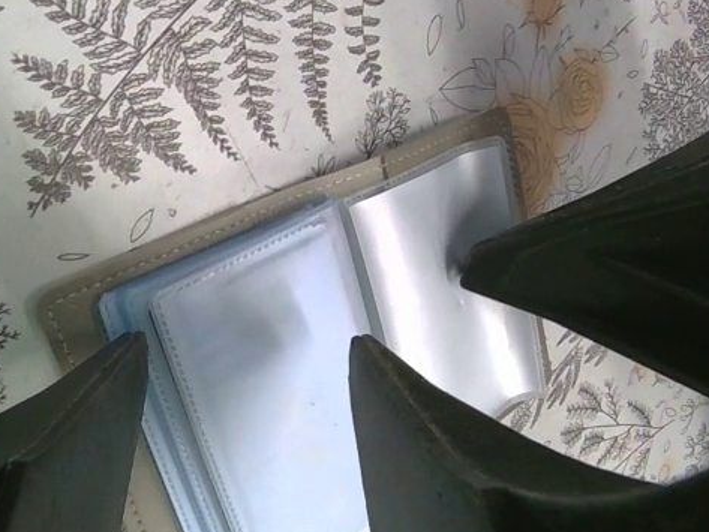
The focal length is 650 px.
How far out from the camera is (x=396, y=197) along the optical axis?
0.198m

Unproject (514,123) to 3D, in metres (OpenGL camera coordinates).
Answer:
(0.054, 0.049, -0.230)

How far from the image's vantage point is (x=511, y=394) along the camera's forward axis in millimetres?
244

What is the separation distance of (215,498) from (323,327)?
5.4 centimetres

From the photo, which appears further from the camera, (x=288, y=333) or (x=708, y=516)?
(x=288, y=333)

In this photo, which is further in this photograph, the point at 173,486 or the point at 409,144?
the point at 409,144

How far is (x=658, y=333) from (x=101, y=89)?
0.522 feet

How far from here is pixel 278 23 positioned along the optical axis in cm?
16.6

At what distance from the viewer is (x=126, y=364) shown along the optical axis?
4.75 inches

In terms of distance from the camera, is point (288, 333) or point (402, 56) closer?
point (288, 333)

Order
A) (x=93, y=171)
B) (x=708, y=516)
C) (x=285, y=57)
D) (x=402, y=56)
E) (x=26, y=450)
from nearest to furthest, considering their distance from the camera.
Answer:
(x=708, y=516), (x=26, y=450), (x=93, y=171), (x=285, y=57), (x=402, y=56)

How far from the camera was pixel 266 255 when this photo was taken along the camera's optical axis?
16.8cm

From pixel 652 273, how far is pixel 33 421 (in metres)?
0.159

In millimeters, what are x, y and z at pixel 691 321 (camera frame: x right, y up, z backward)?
(88, -15, -185)

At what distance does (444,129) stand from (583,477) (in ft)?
0.493

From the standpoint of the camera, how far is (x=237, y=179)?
16.5 cm

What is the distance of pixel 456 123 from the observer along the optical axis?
0.697ft

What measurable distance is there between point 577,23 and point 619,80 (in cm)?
3.5

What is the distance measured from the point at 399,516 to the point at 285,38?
12.0cm

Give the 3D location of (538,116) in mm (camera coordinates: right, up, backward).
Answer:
(64, 53, -238)

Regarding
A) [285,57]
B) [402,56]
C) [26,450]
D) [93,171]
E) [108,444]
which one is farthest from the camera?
[402,56]

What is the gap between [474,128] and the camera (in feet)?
0.716

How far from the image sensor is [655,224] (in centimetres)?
17.9
